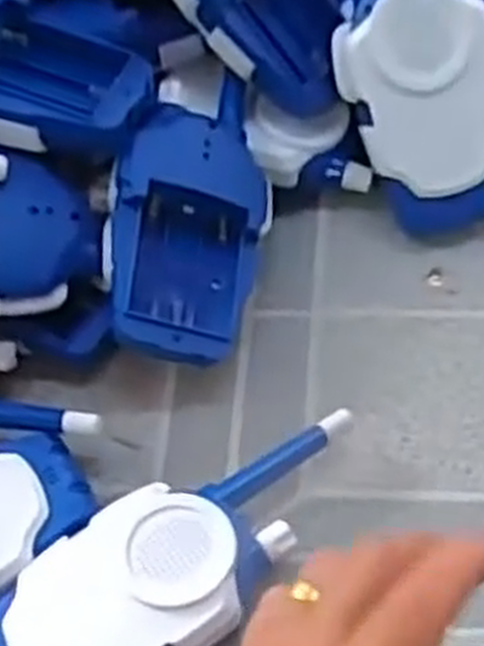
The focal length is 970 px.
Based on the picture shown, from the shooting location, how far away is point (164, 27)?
44.6cm

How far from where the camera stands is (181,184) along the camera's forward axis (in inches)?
15.92

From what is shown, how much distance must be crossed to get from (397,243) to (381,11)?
98 millimetres

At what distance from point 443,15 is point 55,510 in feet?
0.83

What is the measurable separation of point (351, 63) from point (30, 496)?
0.719 ft

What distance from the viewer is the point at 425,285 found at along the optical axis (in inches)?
17.24

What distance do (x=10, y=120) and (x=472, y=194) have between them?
0.638 ft

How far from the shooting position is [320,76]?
1.453 ft

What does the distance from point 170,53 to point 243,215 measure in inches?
3.44

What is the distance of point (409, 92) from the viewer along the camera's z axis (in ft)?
1.37

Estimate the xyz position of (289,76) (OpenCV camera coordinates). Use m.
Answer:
(0.021, -0.104, 0.434)

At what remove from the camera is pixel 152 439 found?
0.41 metres

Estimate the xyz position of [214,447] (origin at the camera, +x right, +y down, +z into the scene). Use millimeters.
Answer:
(-11, 53, 405)

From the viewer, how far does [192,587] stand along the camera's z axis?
338 mm

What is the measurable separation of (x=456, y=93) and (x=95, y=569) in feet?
0.80

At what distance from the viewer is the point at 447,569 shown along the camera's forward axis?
0.852ft

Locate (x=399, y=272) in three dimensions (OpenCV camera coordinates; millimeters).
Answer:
(72, -22, 444)

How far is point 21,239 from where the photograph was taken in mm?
398
